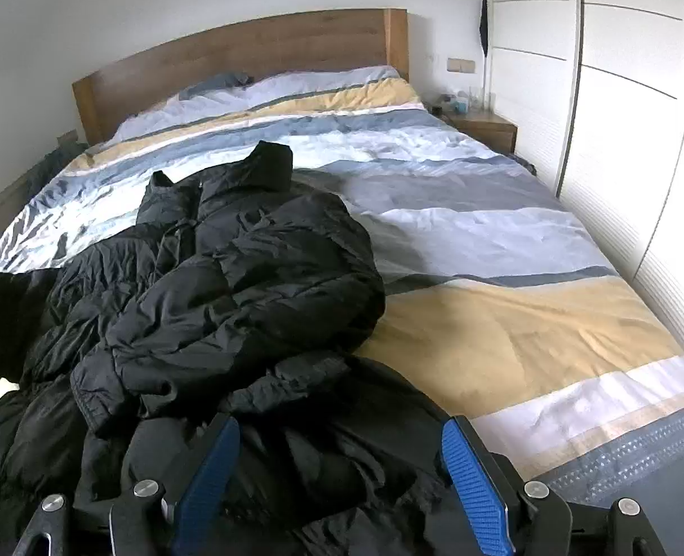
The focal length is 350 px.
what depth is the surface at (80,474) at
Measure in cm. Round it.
18
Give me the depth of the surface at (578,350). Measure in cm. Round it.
31
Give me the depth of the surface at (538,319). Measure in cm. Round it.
35
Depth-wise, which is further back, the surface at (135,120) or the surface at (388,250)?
surface at (135,120)
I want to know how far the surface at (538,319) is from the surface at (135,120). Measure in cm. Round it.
185
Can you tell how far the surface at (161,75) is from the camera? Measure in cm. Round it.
144
